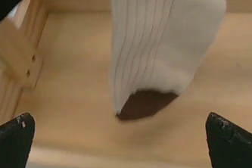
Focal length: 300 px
Q: Along the direction of approach, how far does the hanging beige ribbed sock at column 159, row 25 lie ahead of the tips? A rough figure will do.
A: Something like 5 centimetres.
Q: Looking at this frame, should the TCP go left to align with the hanging beige ribbed sock at column 159, row 25? Answer yes or no.
A: No.
